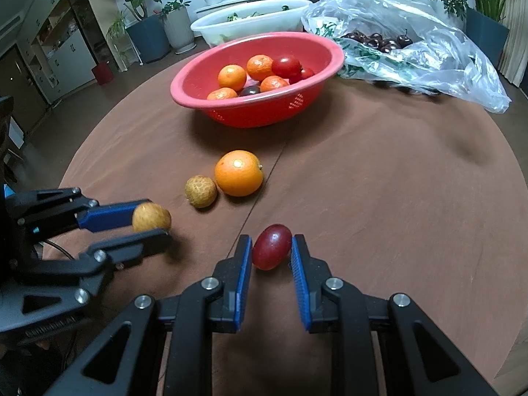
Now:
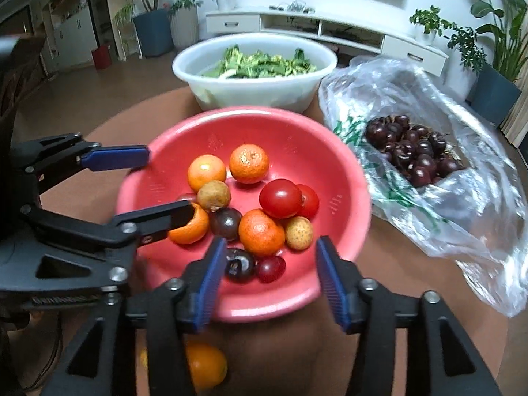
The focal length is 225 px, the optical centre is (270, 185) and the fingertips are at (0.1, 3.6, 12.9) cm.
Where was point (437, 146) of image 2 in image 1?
[404, 43]
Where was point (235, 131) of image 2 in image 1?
[246, 51]
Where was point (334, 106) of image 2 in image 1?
[312, 22]
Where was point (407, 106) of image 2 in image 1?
[371, 19]
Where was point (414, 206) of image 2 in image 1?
[381, 58]
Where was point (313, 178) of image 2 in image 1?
[307, 64]
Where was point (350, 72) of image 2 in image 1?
[321, 4]
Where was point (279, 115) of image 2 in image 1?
[275, 35]
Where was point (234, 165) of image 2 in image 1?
[250, 66]
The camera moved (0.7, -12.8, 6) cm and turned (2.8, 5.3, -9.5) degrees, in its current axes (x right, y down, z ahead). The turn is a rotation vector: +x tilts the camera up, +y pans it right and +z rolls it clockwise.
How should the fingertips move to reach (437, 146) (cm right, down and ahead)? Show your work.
Match in image 1: (404, 43)
Lens distortion: too large to triangulate
Estimated depth ≈ 22.9 cm
Right of the camera ≈ 21.6 cm
Down from the camera ≈ -5.0 cm
Offset = (right, down, depth) - fingertips = (21.6, -5.0, 22.9) - (0.1, 3.6, 12.9) = (21.5, -8.6, 10.0) cm
Between the fingers? no
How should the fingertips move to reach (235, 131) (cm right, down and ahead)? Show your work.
Match in image 1: (246, 51)
Lens distortion: too large to triangulate
Estimated depth ≈ 22.7 cm
Right of the camera ≈ -3.7 cm
Down from the camera ≈ -5.5 cm
Offset = (right, down, depth) - fingertips = (-3.7, -5.5, 22.7) - (0.1, 3.6, 12.9) = (-3.8, -9.1, 9.8) cm
Between the fingers? no
